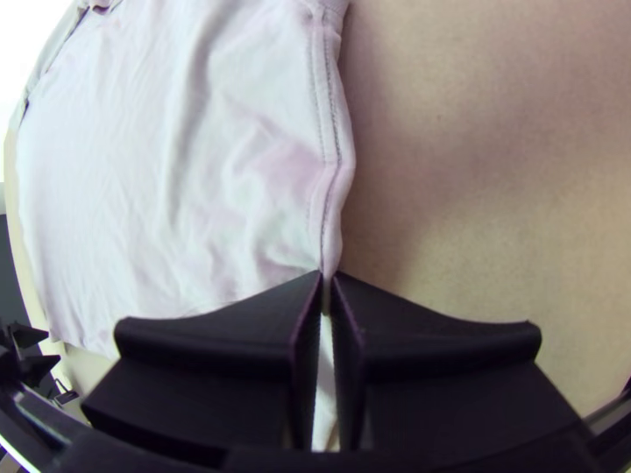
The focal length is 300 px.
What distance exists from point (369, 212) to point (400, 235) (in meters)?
0.017

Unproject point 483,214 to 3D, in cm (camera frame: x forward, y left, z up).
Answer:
(11.3, -7.1, 0.8)

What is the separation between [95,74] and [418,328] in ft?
1.067

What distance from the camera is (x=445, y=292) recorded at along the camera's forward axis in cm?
12.6

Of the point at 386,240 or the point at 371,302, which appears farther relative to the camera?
the point at 386,240

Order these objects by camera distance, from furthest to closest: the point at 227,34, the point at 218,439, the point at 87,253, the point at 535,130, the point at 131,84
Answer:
1. the point at 87,253
2. the point at 131,84
3. the point at 227,34
4. the point at 535,130
5. the point at 218,439

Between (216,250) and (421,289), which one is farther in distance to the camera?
(216,250)

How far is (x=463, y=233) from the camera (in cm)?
11.8

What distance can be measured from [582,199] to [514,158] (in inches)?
1.58

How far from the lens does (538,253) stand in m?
0.106

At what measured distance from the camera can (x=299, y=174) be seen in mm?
128

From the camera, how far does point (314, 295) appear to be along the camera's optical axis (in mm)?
80

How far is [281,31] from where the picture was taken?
12.0cm

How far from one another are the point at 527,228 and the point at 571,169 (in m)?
0.035

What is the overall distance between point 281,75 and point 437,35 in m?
0.075

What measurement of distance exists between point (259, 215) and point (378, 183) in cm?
5.6

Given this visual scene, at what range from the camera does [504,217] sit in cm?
11.0

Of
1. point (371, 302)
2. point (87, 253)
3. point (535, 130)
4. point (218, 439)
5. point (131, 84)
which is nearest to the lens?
point (218, 439)

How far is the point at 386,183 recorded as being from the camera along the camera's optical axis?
12.7 centimetres

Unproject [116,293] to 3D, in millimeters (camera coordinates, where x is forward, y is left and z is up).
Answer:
(228, 181, -58)

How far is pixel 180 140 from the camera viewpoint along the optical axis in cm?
16.2

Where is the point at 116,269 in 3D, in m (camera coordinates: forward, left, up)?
(0.220, 0.173, -0.034)
